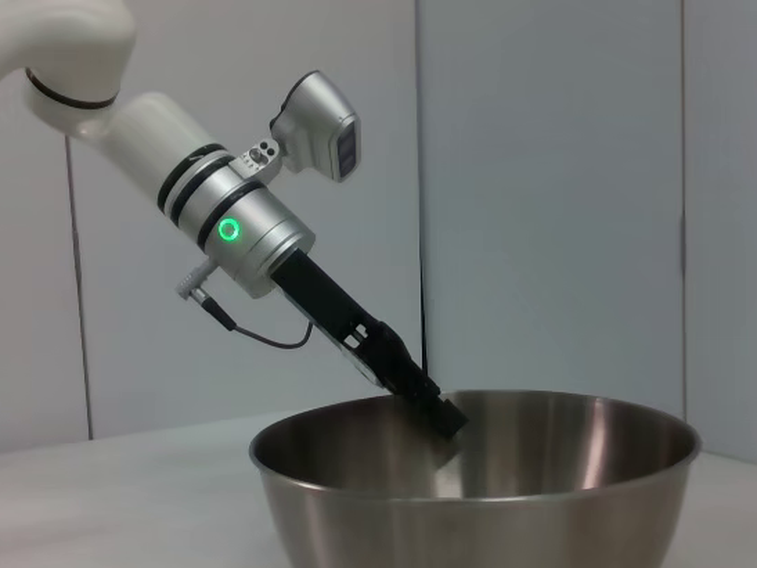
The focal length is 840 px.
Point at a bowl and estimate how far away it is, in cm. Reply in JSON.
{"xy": [514, 539], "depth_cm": 33.0}
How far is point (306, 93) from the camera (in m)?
0.54
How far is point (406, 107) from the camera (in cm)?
100.9
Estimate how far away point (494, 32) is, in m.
0.89
